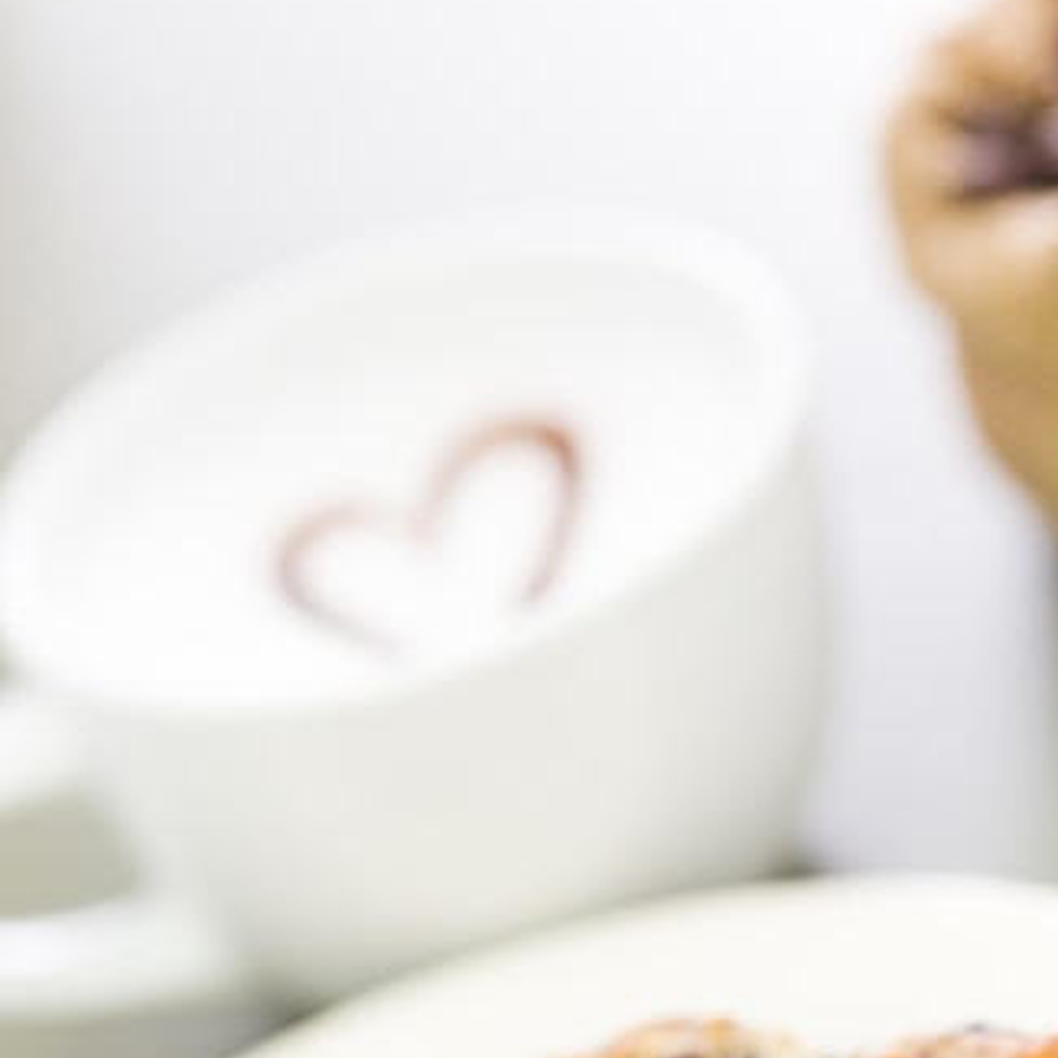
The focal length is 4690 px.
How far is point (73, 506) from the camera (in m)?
0.580
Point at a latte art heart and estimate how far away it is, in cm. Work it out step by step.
Location: (441, 545)
Edge pixels: (301, 610), (577, 476)
Span in pixels = sqrt((577 - 301)^2 + (610 - 476)^2) = 307 px
Physical span: about 3.7 cm
Depth = focal length * physical span / span in pixels = 4690 * 3.7 / 307 = 56.5 cm
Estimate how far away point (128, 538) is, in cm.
58.0
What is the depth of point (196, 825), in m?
0.535
